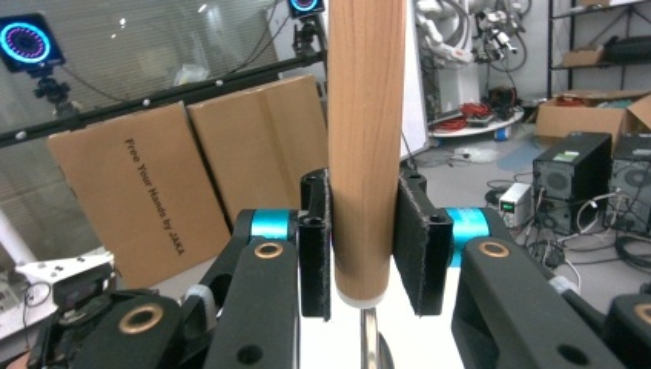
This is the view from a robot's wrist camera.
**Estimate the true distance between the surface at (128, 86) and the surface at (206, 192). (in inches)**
36.7

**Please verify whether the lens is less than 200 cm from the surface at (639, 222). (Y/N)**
Y.

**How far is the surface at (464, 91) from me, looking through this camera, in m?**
2.952

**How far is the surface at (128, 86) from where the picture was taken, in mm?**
2153

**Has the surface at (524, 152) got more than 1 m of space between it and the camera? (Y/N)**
Y.

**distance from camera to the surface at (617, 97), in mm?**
2181

